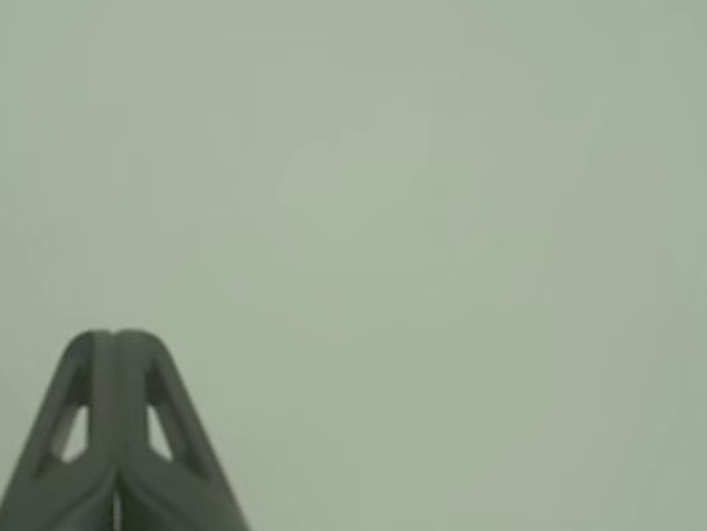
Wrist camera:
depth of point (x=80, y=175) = 554 millimeters.
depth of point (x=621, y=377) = 679 millimeters.
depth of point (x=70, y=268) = 594 millimeters.
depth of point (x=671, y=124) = 567 millimeters.
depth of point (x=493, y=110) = 555 millimeters.
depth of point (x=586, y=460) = 725 millimeters.
